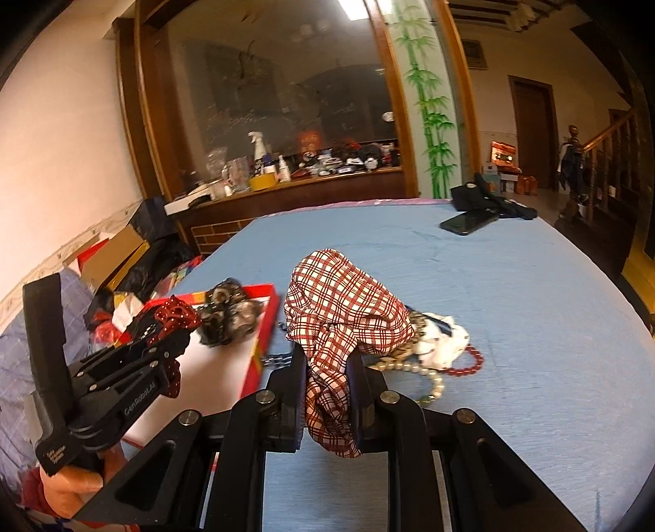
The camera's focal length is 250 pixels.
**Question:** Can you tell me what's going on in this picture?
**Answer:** A black gripper holds a checked fabric hair accessory above a blue-covered table with bracelets and a phone on it, while another gripper and a hand appear at the left and a large mirror stands behind.

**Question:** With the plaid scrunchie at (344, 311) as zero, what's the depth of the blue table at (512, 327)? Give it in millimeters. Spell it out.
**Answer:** One hundred fourteen millimetres.

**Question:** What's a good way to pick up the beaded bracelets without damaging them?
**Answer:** Lift them gently without tugging, so the strings don't snap or snag on nearby items.

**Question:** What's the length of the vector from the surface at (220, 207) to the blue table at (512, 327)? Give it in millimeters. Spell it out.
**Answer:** One thousand one hundred fifty-one millimetres.

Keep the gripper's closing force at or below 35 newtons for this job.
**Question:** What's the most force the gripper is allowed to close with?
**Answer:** The gripper may close with at most 35 newtons.

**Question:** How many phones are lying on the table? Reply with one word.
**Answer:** One

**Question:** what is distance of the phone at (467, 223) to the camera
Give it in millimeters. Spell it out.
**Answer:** Four hundred ninety millimetres.

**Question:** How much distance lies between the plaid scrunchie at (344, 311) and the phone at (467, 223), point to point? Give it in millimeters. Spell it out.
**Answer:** Five hundred seven millimetres.

